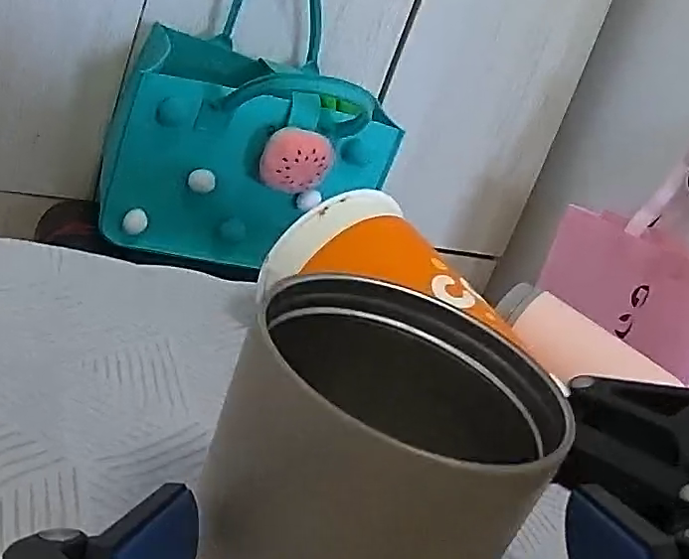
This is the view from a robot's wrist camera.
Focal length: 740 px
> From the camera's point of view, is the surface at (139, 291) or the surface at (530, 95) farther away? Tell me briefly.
Probably the surface at (530, 95).
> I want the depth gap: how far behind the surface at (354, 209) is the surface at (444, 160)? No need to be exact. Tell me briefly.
78 centimetres, approximately.
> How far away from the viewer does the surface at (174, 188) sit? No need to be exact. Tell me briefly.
Roughly 74 centimetres.
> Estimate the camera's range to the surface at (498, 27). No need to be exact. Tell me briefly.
Looks like 104 centimetres.
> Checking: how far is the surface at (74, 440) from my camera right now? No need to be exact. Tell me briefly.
Looks like 24 centimetres.
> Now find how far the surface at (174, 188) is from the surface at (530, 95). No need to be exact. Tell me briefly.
roughly 64 centimetres
